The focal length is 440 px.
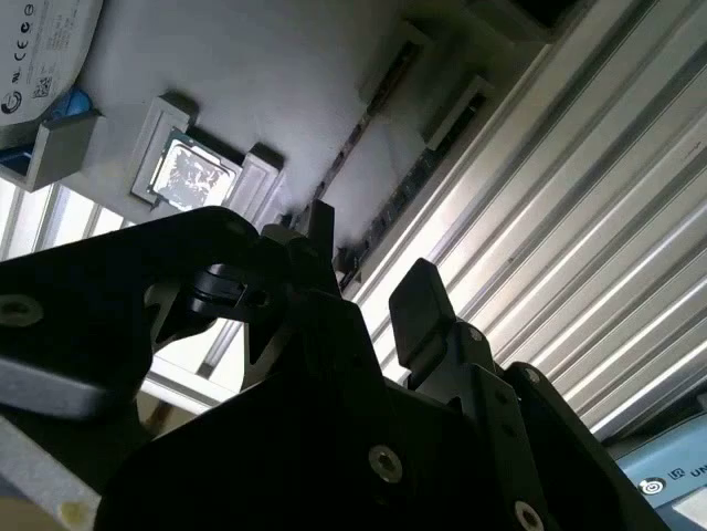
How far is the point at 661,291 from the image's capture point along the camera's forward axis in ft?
0.95

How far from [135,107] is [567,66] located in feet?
0.75

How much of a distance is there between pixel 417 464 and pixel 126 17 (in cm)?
22.9

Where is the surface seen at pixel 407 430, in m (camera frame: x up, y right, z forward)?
(-0.028, 0.009, 0.074)

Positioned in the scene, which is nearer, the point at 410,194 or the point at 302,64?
the point at 302,64

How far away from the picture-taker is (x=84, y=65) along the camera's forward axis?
7.63 inches

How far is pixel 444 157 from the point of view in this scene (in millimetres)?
248

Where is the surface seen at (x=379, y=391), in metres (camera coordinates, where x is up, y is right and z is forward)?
(-0.022, 0.005, 0.076)

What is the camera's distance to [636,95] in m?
0.23

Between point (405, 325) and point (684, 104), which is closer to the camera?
point (405, 325)

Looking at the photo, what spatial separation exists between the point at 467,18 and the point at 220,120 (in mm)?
136

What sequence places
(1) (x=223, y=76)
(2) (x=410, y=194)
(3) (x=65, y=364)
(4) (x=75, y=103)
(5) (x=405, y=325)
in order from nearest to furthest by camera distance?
(3) (x=65, y=364)
(5) (x=405, y=325)
(4) (x=75, y=103)
(1) (x=223, y=76)
(2) (x=410, y=194)

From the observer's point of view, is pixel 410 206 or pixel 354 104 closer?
pixel 354 104

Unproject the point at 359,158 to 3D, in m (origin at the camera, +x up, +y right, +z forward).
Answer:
(0.059, 0.004, 0.243)

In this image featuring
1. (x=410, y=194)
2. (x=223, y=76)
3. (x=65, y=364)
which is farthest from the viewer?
(x=410, y=194)

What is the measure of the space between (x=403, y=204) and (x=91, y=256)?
0.20 meters

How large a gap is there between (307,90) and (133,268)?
6.84 inches

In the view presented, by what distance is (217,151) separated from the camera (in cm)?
24.0

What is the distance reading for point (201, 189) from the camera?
0.808 feet

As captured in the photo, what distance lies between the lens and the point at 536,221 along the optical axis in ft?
0.88

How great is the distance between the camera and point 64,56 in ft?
0.58

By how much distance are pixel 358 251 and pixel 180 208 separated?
0.11 meters

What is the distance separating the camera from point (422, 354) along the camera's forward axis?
4.96 inches
